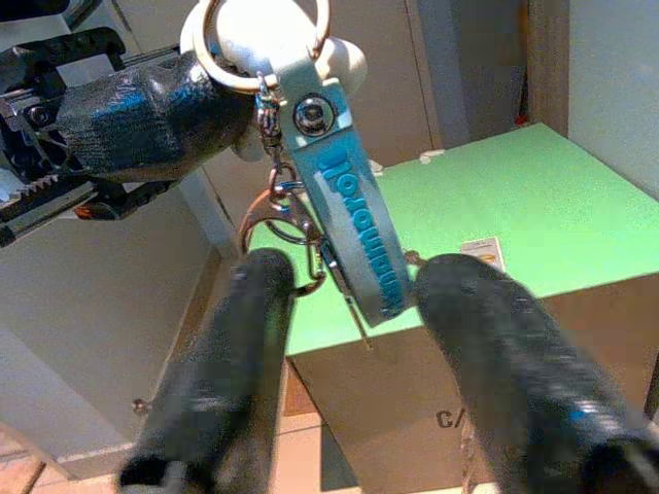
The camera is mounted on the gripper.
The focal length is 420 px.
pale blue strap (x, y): x=354, y=222
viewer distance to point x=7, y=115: 12.7 cm
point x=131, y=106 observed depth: 10.7 cm
